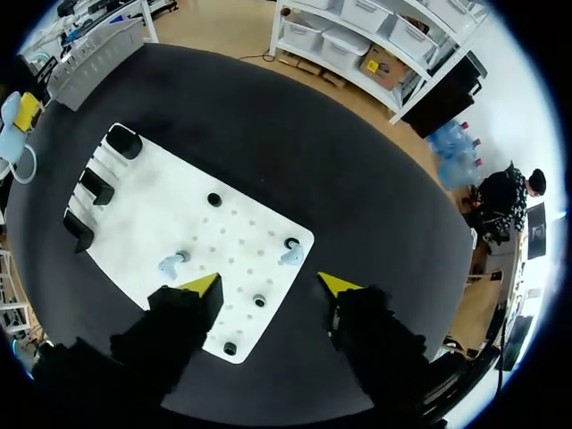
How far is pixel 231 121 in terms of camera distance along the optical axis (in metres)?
0.200

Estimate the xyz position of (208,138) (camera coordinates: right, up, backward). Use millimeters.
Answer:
(-74, 78, -192)

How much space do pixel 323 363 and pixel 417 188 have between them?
0.264 metres

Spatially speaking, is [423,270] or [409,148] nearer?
[423,270]

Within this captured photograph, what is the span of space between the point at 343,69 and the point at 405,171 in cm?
132.2

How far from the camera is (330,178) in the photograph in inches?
7.88

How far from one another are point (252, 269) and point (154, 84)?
30.0 cm

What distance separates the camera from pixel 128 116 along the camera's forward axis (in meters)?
0.184

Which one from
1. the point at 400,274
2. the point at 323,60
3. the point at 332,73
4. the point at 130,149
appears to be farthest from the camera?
the point at 332,73

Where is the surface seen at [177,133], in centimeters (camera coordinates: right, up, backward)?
(-11.4, 8.8, -18.9)

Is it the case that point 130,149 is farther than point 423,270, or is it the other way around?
point 423,270

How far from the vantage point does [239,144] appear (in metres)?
0.195

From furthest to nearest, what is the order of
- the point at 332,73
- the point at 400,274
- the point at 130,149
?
the point at 332,73 > the point at 400,274 > the point at 130,149

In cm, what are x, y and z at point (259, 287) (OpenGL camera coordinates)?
(-1.4, -7.2, -16.2)

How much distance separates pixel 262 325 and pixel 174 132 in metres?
0.230

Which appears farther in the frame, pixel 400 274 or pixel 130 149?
pixel 400 274

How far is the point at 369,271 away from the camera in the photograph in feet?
0.606

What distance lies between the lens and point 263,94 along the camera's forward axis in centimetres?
21.3

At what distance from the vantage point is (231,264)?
0.162 metres

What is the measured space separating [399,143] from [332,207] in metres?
1.444

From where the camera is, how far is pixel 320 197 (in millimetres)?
194

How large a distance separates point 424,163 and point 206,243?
1.732 metres

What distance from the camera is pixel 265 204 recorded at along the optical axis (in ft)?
0.609
